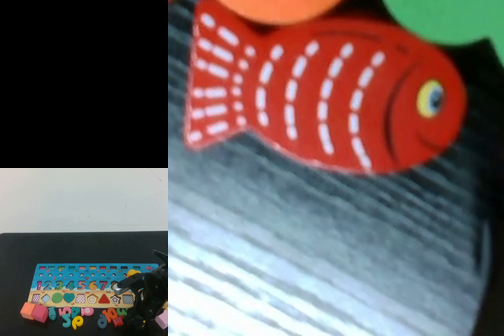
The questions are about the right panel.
the red fish @ [323, 93] tip-to-tip length:
4.1 centimeters
required jaw opening for the red fish @ [323, 93]:
2.3 centimeters
the red fish @ [323, 93] camera depth:
11.0 centimeters
